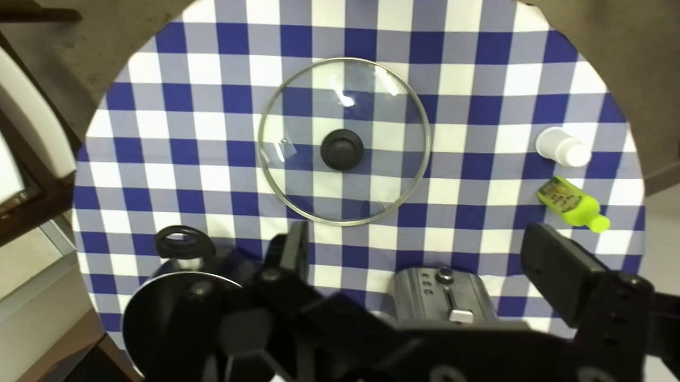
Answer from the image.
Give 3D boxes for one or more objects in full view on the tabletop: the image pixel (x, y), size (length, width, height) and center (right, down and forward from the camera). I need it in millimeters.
- green bottle: [577, 207]; [42, 41, 116]; [304, 14, 520] mm
- white bottle: [553, 143]; [42, 37, 73]; [292, -60, 516] mm
- glass pot lid: [342, 141]; [249, 243, 43]; [3, -56, 558] mm

